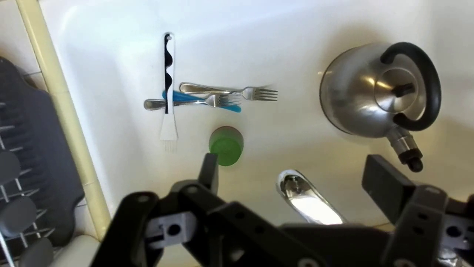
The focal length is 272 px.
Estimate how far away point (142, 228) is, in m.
0.091
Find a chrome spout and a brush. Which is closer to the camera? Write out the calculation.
Chrome spout: at (309, 198), depth ≈ 24.7 cm
Brush: at (169, 74), depth ≈ 57.6 cm
Compare the depths: 24.7 < 57.6
Closer: chrome spout
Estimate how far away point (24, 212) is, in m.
0.333
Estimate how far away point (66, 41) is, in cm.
43.9
